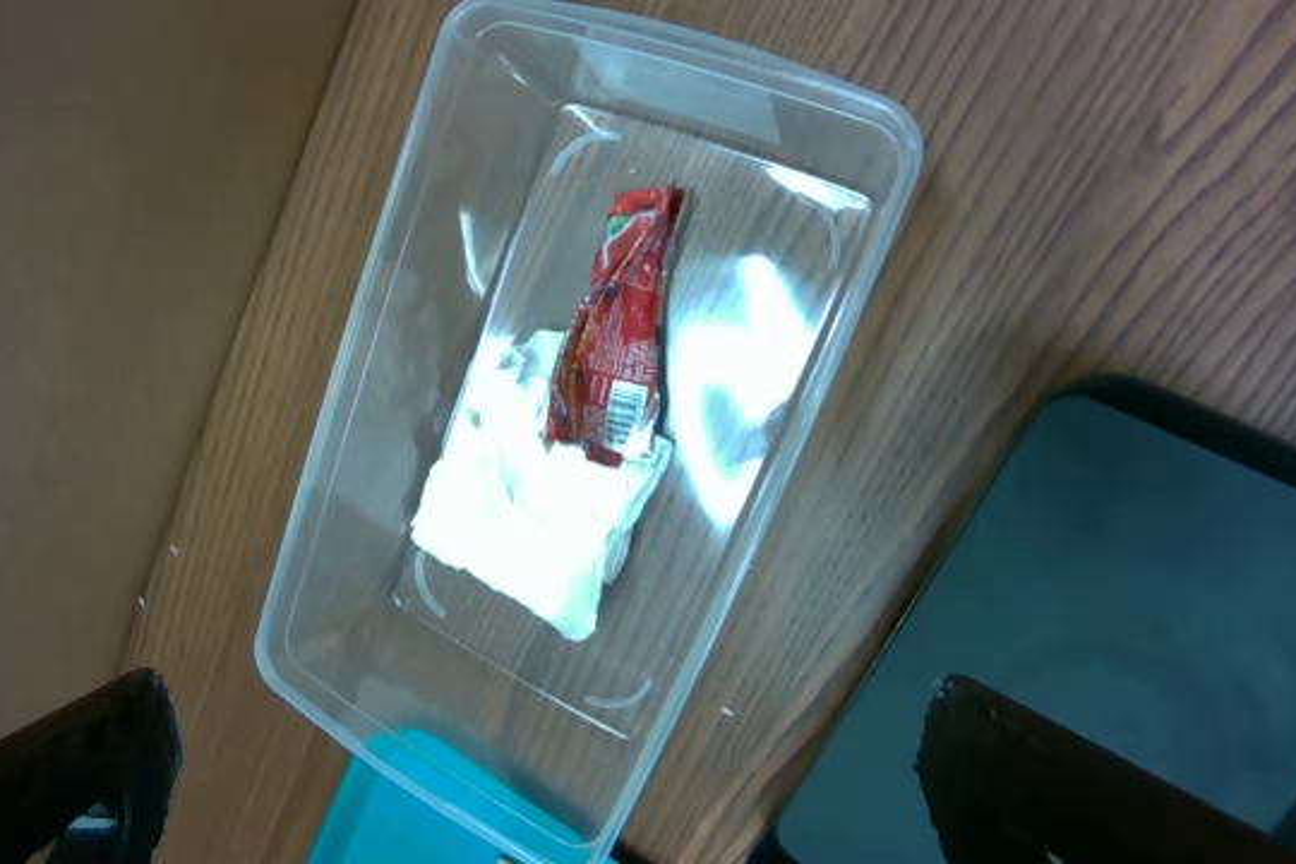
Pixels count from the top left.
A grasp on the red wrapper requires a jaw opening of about 40 mm.
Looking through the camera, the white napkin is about 389 mm away.
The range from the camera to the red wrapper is 357 mm.
